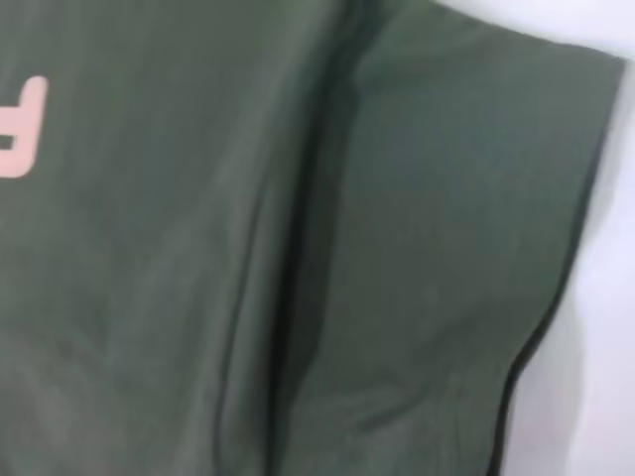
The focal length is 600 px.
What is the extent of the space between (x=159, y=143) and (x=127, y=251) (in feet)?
0.155

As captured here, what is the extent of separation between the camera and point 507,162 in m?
0.207

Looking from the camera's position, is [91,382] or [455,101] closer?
[455,101]

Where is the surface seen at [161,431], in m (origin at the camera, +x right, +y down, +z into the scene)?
(-0.063, 0.074, 0.234)

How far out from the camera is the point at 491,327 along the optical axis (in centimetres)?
20.2

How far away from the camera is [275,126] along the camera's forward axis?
0.757ft

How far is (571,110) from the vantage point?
0.202 metres

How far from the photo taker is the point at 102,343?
24.9 cm

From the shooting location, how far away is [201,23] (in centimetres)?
25.5

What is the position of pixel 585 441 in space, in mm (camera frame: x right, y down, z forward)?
(81, 62, 188)

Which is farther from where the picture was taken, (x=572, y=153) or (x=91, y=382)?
(x=91, y=382)

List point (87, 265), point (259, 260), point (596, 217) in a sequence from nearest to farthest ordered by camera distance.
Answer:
point (596, 217)
point (259, 260)
point (87, 265)

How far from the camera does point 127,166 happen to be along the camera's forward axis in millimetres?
258

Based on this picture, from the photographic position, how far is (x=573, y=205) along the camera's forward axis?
0.198 m

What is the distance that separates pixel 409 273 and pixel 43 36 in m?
0.206

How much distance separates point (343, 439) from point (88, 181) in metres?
0.154

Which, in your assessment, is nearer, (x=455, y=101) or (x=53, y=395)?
(x=455, y=101)

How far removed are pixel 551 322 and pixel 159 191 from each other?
0.159 m

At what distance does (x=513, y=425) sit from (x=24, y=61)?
263 millimetres

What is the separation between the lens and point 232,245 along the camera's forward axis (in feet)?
0.765

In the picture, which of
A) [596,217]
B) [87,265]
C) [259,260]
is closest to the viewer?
[596,217]

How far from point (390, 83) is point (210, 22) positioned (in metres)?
0.084

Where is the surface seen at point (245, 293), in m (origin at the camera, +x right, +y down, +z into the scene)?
(-0.029, 0.020, 0.225)
